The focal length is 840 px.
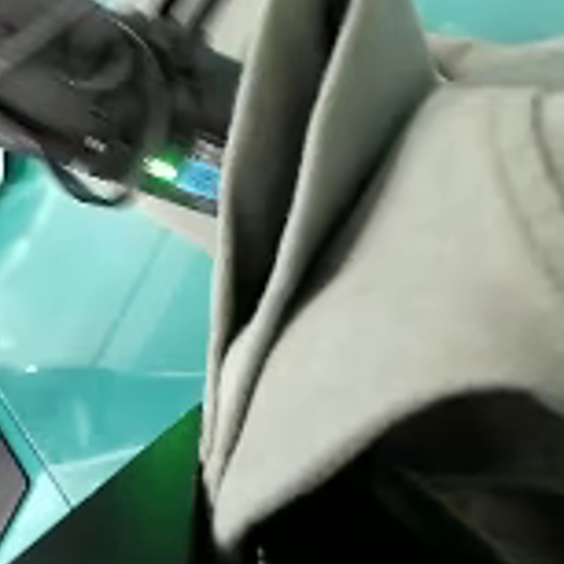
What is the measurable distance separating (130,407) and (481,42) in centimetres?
31.0

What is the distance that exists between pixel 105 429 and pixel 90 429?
1.7 centimetres

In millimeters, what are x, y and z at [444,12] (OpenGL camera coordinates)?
(80, 135, -440)

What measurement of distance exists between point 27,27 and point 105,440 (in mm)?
337

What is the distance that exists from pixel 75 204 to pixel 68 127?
1.027 feet

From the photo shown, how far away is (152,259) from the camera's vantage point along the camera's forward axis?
562 millimetres

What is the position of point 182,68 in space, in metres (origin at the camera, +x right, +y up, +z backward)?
(-0.040, 0.085, -0.336)

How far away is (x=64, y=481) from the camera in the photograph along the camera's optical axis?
0.593 m

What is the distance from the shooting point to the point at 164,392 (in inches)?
21.18

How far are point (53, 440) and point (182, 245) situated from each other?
187 millimetres

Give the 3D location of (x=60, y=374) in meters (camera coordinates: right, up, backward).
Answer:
(-0.164, -0.069, -0.614)

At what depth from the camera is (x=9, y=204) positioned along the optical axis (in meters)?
0.686

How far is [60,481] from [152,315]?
150mm

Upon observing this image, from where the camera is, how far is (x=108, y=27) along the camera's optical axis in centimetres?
31.6

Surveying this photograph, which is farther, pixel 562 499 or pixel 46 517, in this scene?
pixel 46 517

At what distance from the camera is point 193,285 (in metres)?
0.534

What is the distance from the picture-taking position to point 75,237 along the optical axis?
2.042ft

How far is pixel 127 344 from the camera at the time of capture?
0.568 metres

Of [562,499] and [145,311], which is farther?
[145,311]

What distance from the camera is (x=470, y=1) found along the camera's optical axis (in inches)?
17.07
